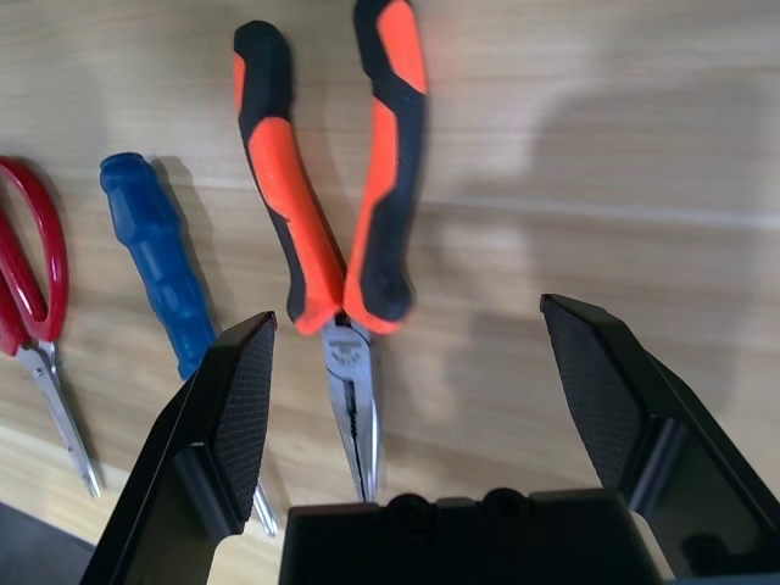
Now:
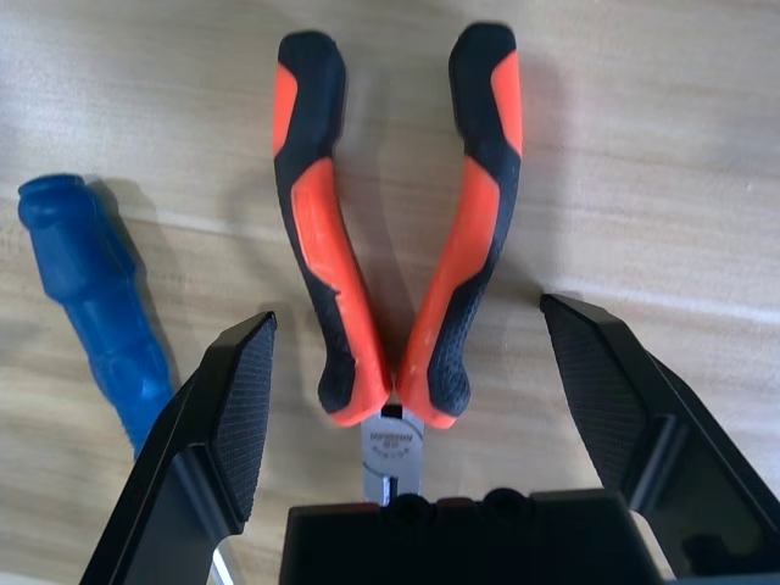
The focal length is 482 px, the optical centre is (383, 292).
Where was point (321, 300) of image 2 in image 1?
[279, 228]
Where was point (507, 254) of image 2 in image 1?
[433, 179]
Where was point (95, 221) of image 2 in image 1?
[148, 185]
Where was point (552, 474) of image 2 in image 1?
[497, 388]
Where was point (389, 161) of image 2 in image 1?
[336, 113]
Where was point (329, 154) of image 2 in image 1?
[280, 110]
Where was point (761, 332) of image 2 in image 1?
[686, 233]
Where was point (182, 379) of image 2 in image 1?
[214, 307]
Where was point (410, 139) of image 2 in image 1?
[349, 92]
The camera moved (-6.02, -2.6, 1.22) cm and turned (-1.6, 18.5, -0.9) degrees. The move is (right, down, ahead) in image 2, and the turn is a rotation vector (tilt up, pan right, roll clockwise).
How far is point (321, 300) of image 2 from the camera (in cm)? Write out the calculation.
Match in image 1: (279, 228)
Lens distortion: small
With the camera's turn undone = (279, 228) rotated by (1.6, -18.5, 0.9) degrees = (97, 201)
Disparity in x = 97 - 321 = -224 px
Pixels from centre = 97 - 383 = -286 px
Depth = (focal length * move right - pixels from centre * move ahead) / disparity = (482 * (-6.02) - (-286) * 1.22) / (-224) = (-2901.64 - (-348.92)) / (-224) = -2552.72 / (-224) = 11.4 cm
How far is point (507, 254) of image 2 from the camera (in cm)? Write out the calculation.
Match in image 1: (433, 179)
Lens distortion: small
With the camera's turn undone = (433, 179) rotated by (1.6, -18.5, 0.9) degrees = (277, 162)
Disparity in x = 277 - 507 = -230 px
Pixels from centre = 277 - 383 = -106 px
Depth = (focal length * move right - pixels from centre * move ahead) / disparity = (482 * (-6.02) - (-106) * 1.22) / (-230) = (-2901.64 - (-129.32)) / (-230) = -2772.32 / (-230) = 12.1 cm
